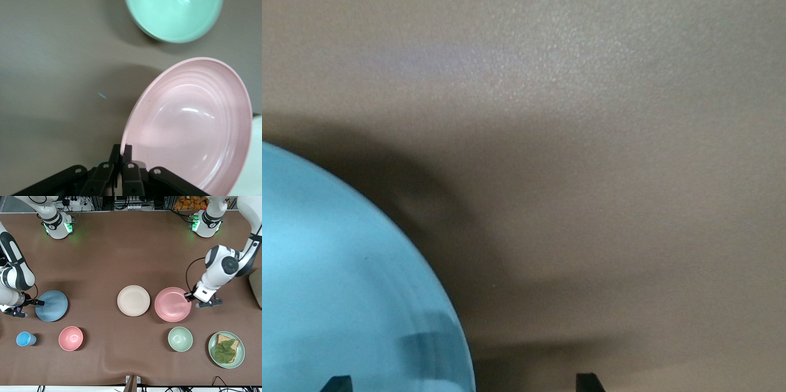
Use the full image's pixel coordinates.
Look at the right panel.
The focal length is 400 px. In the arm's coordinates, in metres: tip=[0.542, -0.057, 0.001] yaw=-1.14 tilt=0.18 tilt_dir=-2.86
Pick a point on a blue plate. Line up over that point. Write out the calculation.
Blue plate: pixel (274, 317)
Spot straight below the gripper: (465, 381)
Error right in the image: about -0.081 m
Error up in the image: about 0.026 m
Image right, in the arm's axes = (cos(yaw), sin(yaw)) = (cos(-1.14), sin(-1.14)) = (0.418, -0.909)
Image up, in the arm's axes = (-sin(yaw), cos(yaw)) = (0.909, 0.418)
Move = error right * image right + error up * image up = -0.081 * (0.418, -0.909) + 0.026 * (0.909, 0.418) = (-0.010, 0.084) m
Target = tip + move = (0.542, -0.057) + (-0.010, 0.084) = (0.532, 0.027) m
Length of the move = sqrt((-0.010)^2 + 0.084^2) = 0.085 m
Lined up before the move (within 0.02 m)? 0.085 >= 0.02, so no
